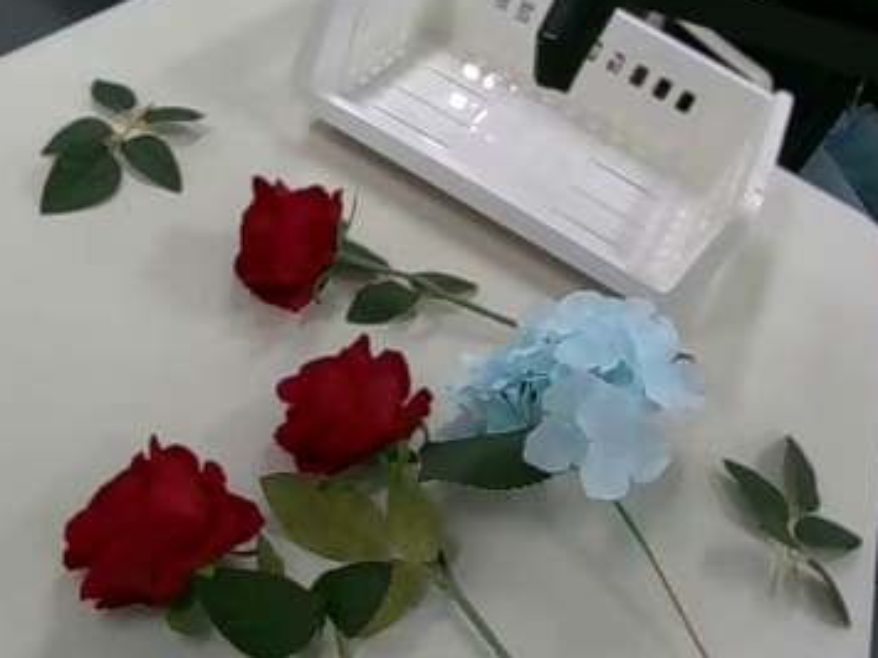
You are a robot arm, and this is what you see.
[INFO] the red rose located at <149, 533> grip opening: 0.082 meters
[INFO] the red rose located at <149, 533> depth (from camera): 0.423 meters
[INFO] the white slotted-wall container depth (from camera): 0.922 meters
